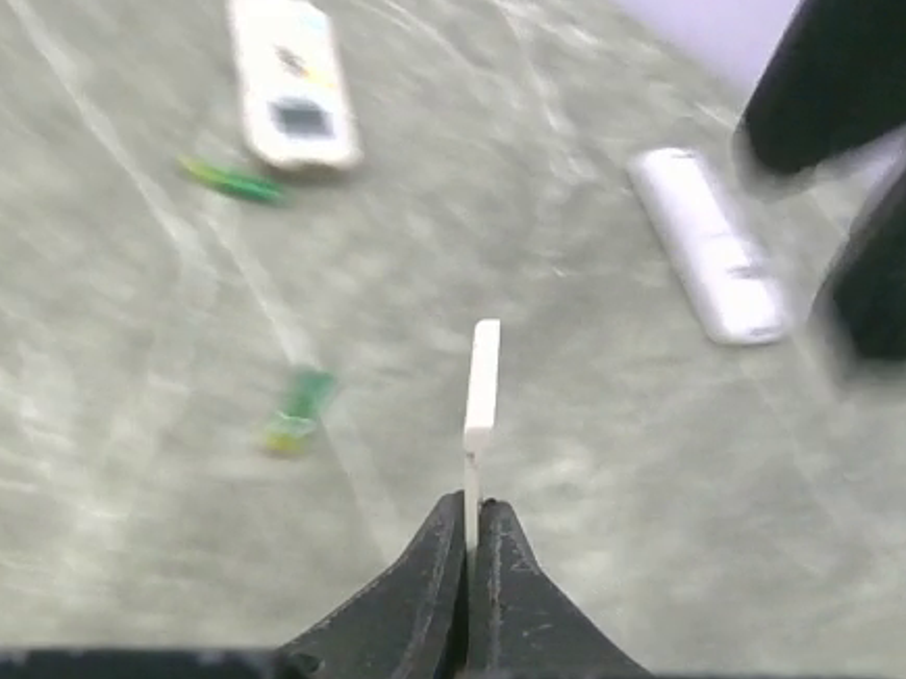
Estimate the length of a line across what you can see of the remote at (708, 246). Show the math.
Actual size ~ 4.5 cm
Edges: (673, 265), (740, 231)
Size in pixels = sqrt((740 - 673)**2 + (265 - 231)**2) = 75 px
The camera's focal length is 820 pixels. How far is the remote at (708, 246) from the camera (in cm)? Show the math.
Distance = focal length * actual size / size in pixels = 820 * 4.5 / 75 = 49.2 cm
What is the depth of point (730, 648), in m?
0.35
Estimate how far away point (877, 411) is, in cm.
45.9
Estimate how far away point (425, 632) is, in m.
0.09
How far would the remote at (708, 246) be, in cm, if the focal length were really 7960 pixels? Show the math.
Distance = focal length * actual size / size in pixels = 7960 * 4.5 / 75 = 477.6 cm
